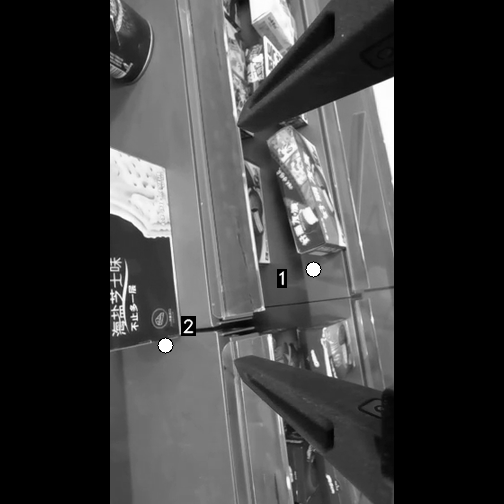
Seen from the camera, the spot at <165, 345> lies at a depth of 10 inches.
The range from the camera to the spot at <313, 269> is 23 inches.
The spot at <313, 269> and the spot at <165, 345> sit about 15 inches from each other.
